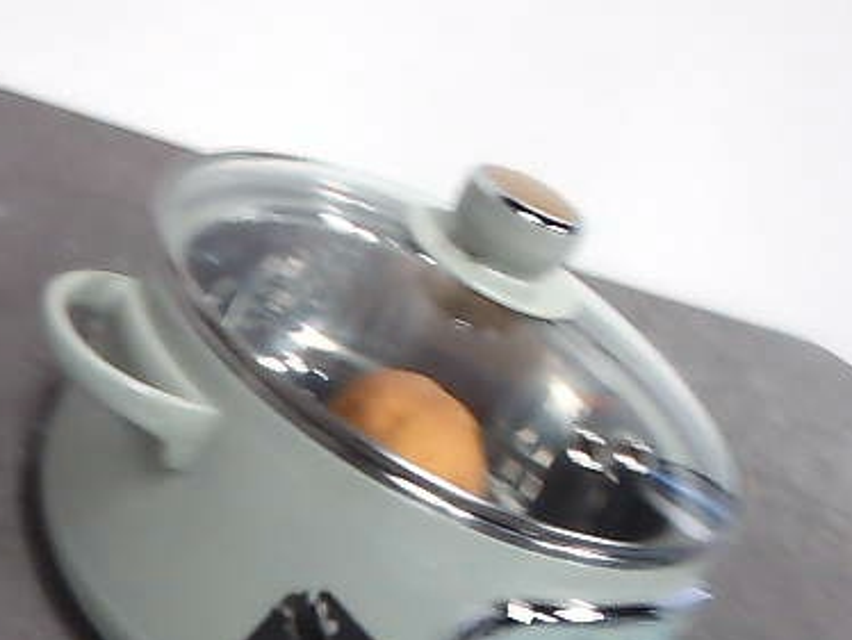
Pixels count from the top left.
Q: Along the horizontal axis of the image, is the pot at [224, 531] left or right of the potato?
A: Left
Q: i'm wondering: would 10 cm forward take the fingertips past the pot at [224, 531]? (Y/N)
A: N
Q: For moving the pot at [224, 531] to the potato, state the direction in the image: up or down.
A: Up
